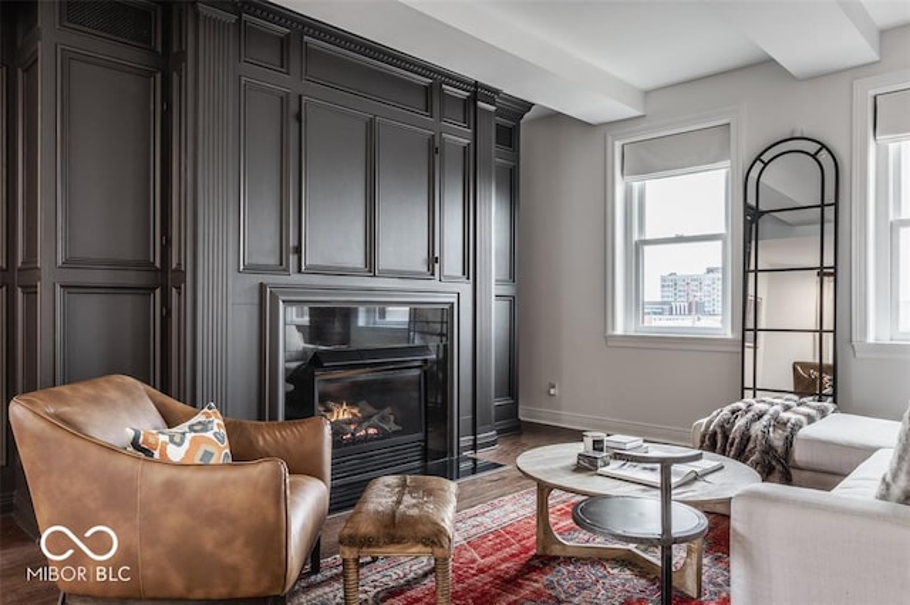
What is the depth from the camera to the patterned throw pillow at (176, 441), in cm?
208.2
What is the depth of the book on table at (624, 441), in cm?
260.5
